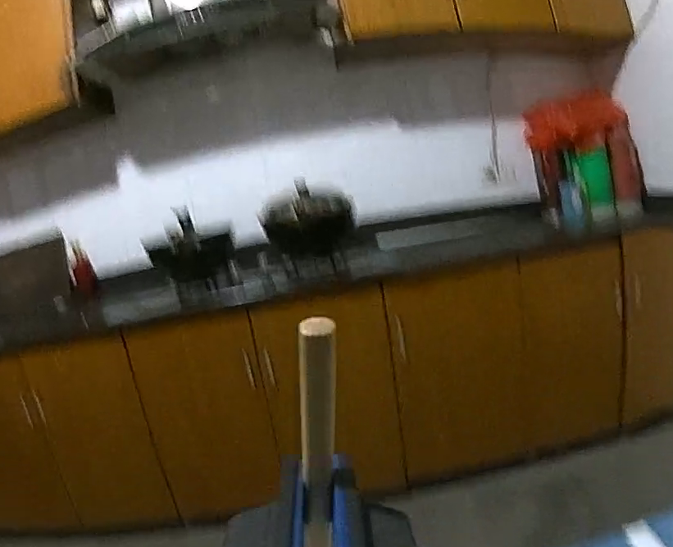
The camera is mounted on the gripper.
Comparing how far pixel (275, 394) and pixel (451, 75) are from the camera, the farther is pixel (451, 75).
In the comparison between pixel (173, 347) and pixel (111, 162), the closer to the camera is pixel (173, 347).
The real-world distance between pixel (451, 75) and pixel (111, 162) is approximately one hundred thirty-eight centimetres.
Of the two, pixel (156, 357) and pixel (260, 52), the farther is pixel (260, 52).
Taking depth into account, pixel (260, 52) and pixel (173, 347) are one hundred eighteen centimetres apart.
Relative to the camera, pixel (369, 98) sits at a depth of one hundred eighty-eight centimetres.
distance from pixel (275, 394) to pixel (369, 98) is roughly one hundred seventeen centimetres
